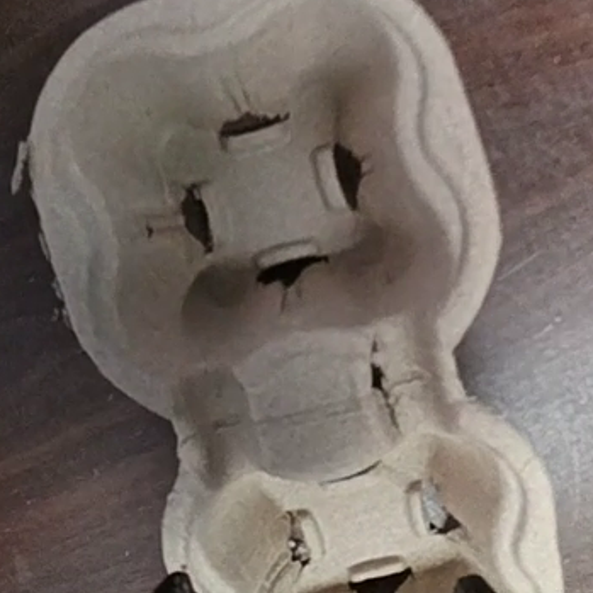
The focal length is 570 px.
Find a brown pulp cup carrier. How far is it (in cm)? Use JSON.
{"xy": [264, 187], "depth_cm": 16.8}
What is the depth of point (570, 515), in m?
0.180
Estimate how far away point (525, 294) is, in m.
0.170
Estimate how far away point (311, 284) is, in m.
0.160
